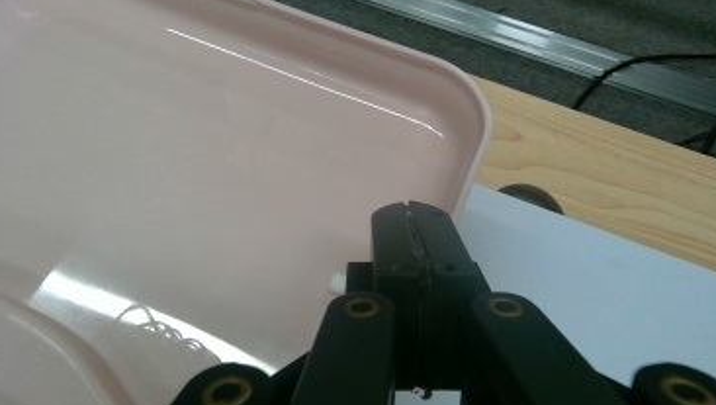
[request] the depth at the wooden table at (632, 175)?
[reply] ~25.2 cm.
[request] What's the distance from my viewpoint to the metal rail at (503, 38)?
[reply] ~101.7 cm.
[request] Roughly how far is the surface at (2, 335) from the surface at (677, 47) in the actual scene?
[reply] ~129.0 cm.
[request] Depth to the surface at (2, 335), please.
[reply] ~16.9 cm.
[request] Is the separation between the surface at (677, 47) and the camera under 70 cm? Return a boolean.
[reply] False
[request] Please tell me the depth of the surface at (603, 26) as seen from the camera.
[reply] ~101.5 cm.
